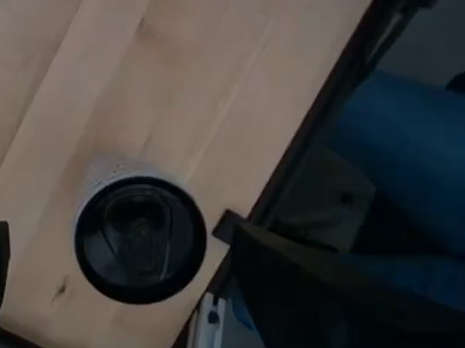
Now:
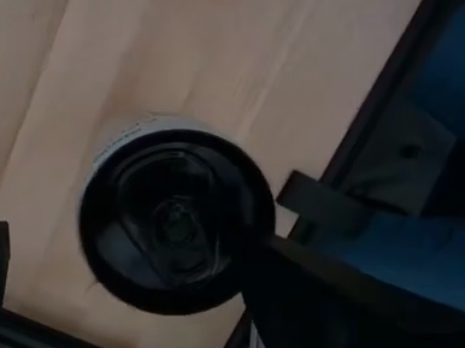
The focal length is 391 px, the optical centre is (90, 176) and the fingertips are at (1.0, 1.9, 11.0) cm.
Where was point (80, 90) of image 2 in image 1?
[58, 128]
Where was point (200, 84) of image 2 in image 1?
[156, 132]
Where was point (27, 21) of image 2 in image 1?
[18, 67]
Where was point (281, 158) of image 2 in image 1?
[217, 198]
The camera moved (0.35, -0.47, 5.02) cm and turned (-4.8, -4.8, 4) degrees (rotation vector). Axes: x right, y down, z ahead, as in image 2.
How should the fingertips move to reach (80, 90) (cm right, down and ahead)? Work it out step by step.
In image 1: (58, 128)
Lens distortion: small
Without the rotation = (58, 128) rotated by (4.8, 4.8, -4) degrees = (86, 96)
Disparity in x = 86 - 80 = 6 px, too small to triangulate
Depth by eye ~ 25.6 cm
Right of the camera = (x - centre x) * depth / focal length = (80 - 90) * 25.6 / 391 = -0.7 cm
Down from the camera = (y - centre y) * depth / focal length = (90 - 176) * 25.6 / 391 = -5.6 cm
From the fingertips = (right, down, depth) - fingertips = (-0.7, -5.6, 25.6) - (1.0, 1.9, 11.0) = (-1.7, -7.5, 14.6) cm
Between the fingers? no
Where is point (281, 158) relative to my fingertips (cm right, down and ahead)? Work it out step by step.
In image 1: (217, 198)
Lens distortion: small
Without the rotation = (217, 198) rotated by (4.8, 4.8, -4) degrees = (254, 155)
Disparity in x = 254 - 281 = -27 px
Pixels from centre = 254 - 90 = 164 px
Depth = (focal length * move right - pixels from centre * move ahead) / disparity = (391 * 0.35 - 164 * 5.02) / (-27) = (136.85 - 823.28) / (-27) = -686.43 / (-27) = 25.4 cm
Right of the camera = (x - centre x) * depth / focal length = (281 - 90) * 25.4 / 391 = 12.4 cm
Down from the camera = (y - centre y) * depth / focal length = (158 - 176) * 25.4 / 391 = -1.2 cm
From the fingertips = (right, down, depth) - fingertips = (12.4, -1.2, 25.4) - (1.0, 1.9, 11.0) = (11.4, -3.1, 14.4) cm
Between the fingers? no
